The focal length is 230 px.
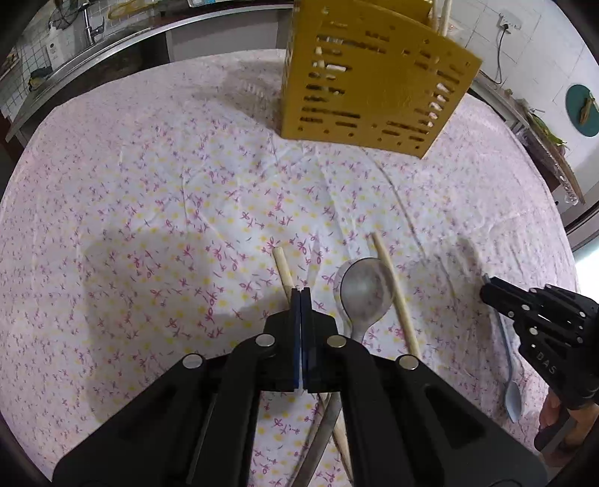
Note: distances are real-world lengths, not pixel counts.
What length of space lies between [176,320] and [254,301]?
0.158 feet

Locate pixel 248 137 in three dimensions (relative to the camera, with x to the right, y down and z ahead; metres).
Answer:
(-0.043, -0.085, 0.177)

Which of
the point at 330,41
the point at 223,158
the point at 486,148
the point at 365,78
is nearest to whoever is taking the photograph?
the point at 330,41

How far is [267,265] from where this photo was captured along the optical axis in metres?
0.137

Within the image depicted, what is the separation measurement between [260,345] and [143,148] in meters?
0.188

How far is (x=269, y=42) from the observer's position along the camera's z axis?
2.608 feet

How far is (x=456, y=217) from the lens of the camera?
18.2 centimetres

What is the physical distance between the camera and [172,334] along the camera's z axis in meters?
0.110

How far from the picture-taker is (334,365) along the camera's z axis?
0.227ft

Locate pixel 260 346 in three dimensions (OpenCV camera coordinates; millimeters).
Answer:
(-13, 36, 72)

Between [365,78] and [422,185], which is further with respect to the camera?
[422,185]

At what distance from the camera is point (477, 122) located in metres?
0.302

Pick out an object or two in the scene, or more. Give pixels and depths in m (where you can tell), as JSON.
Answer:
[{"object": "metal spoon", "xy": [360, 290], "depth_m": 0.137}, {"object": "yellow slotted utensil holder", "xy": [374, 79], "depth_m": 0.134}, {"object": "wooden chopstick", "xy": [283, 268], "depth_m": 0.138}, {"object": "flowered tablecloth", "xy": [150, 194], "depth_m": 0.142}, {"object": "sink", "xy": [129, 32]}]

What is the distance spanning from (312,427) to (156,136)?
25.1cm

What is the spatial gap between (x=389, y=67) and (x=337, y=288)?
159mm

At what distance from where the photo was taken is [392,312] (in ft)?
0.449

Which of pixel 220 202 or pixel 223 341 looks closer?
pixel 223 341

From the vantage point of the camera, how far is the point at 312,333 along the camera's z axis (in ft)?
0.268
